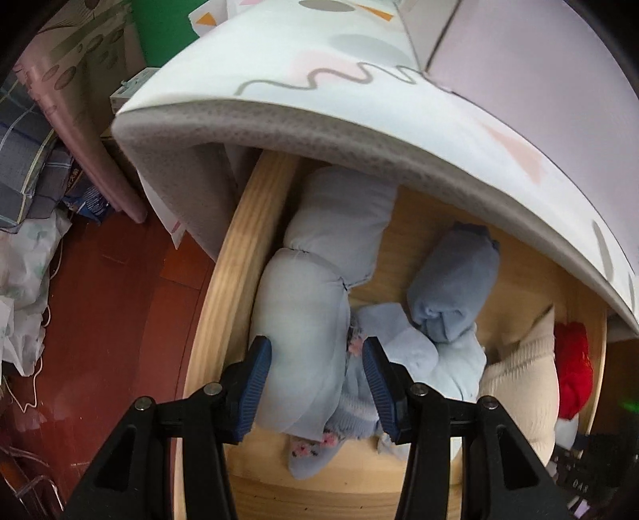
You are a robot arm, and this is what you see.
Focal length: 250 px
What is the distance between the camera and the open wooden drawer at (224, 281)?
In camera coordinates, the open wooden drawer at (224, 281) has a depth of 10.0 centimeters.
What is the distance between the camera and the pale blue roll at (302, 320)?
In camera coordinates, the pale blue roll at (302, 320) has a depth of 11.8 centimeters.
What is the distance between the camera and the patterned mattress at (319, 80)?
In camera coordinates, the patterned mattress at (319, 80) has a depth of 4.9 centimeters.
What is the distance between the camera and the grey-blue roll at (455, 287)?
In camera coordinates, the grey-blue roll at (455, 287) has a depth of 14.6 centimeters.
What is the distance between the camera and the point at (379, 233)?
In camera coordinates, the point at (379, 233) has a depth of 15.3 centimeters.
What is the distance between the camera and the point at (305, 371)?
In camera coordinates, the point at (305, 371) has a depth of 11.1 centimeters.
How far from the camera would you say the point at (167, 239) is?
Measured from the camera, the point at (167, 239) is 47.7 centimeters away.
